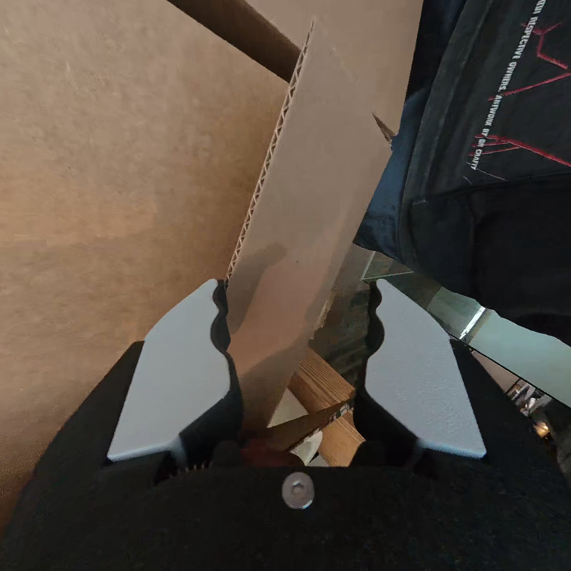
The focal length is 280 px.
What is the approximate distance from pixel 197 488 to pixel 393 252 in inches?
15.10

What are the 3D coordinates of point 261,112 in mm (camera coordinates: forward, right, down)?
(176, -13, -103)

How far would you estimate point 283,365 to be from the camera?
23.0 cm

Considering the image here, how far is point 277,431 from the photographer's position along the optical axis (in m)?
0.27

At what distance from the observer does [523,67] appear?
214mm

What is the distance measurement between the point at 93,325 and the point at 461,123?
0.34 metres

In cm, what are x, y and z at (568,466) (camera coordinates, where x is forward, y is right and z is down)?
(297.9, 341.9, 219.8)

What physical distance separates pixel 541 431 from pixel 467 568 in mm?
6162

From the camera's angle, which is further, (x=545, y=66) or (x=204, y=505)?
(x=545, y=66)

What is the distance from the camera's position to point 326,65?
12.4 cm

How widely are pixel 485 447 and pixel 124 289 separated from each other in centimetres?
19.1

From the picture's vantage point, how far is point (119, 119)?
137 mm

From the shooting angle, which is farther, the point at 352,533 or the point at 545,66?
the point at 545,66

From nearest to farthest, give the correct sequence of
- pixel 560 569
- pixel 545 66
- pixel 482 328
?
1. pixel 560 569
2. pixel 545 66
3. pixel 482 328

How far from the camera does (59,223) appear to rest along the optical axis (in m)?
0.14

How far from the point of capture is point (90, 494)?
0.171 ft

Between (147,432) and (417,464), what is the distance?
6.2 cm

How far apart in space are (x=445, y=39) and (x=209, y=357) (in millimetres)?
352

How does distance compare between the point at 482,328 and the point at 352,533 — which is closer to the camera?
the point at 352,533

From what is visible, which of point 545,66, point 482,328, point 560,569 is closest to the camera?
point 560,569

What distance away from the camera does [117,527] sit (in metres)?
0.04

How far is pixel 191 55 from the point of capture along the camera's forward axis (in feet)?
0.46

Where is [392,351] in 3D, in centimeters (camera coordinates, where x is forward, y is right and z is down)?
(8.2, 3.3, 2.1)
